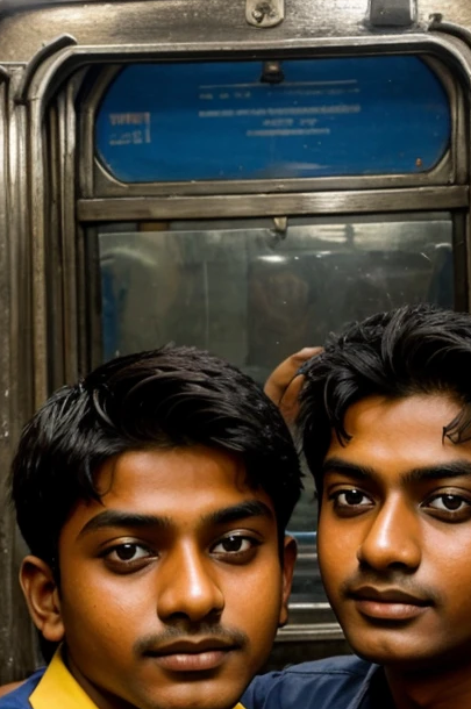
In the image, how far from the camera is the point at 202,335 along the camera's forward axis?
157 inches

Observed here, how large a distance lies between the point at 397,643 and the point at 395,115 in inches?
106

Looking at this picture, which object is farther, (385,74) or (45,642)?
(385,74)

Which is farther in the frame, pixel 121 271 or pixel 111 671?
pixel 121 271

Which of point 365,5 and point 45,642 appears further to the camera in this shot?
point 365,5

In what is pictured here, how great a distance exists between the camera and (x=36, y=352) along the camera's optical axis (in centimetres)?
373

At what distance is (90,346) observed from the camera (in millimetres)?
4001

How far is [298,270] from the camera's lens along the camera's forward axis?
3950 millimetres

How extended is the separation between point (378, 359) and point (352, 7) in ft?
7.86

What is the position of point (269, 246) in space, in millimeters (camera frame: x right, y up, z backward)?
(120, 385, -3940)

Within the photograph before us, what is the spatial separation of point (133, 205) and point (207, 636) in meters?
2.60

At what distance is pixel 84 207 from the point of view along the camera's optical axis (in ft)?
12.8

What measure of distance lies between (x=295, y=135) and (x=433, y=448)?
2.46 meters

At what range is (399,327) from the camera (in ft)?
5.89

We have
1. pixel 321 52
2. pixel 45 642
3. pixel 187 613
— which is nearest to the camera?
pixel 187 613

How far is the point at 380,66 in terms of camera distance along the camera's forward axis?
392 centimetres

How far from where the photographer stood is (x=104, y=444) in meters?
1.63

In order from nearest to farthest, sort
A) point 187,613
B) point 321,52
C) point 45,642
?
point 187,613 → point 45,642 → point 321,52

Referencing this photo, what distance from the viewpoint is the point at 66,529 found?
5.42 ft

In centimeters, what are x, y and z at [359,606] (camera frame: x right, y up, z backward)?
(18, -37, -160)

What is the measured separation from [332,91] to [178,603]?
111 inches

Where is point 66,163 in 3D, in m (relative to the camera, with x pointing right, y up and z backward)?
(-0.60, 0.68, -3.89)

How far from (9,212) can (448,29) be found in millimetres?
1594
